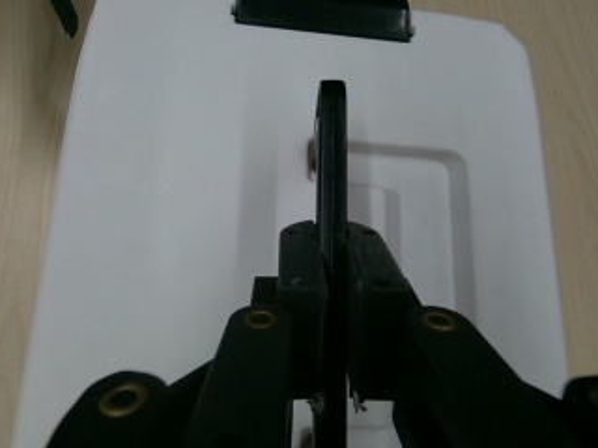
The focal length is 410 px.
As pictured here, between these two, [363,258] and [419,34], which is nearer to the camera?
[363,258]

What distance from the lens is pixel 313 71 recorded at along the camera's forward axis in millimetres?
136

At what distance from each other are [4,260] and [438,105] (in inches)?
10.66

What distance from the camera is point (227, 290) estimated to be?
4.33 inches

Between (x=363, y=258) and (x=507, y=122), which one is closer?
(x=363, y=258)

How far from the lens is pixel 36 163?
0.271 metres

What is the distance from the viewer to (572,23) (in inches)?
14.81

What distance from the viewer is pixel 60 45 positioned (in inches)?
11.56

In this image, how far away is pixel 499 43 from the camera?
0.529ft

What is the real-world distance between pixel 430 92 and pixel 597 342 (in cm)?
27.3

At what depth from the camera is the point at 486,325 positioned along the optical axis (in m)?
0.128

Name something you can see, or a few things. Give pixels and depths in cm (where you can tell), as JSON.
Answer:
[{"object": "thin handle", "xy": [331, 140], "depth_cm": 9.2}, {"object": "white lid", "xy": [169, 187]}]

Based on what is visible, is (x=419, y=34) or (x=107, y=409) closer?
(x=107, y=409)

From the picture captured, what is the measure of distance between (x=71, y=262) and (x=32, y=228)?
0.197 meters

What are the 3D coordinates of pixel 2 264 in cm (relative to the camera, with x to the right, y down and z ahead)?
(-19.1, 2.6, 25.3)

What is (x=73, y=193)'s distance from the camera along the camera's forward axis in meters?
0.108

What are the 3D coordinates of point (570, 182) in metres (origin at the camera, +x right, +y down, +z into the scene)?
(0.220, -0.034, 0.335)

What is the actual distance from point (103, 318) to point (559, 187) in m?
0.351
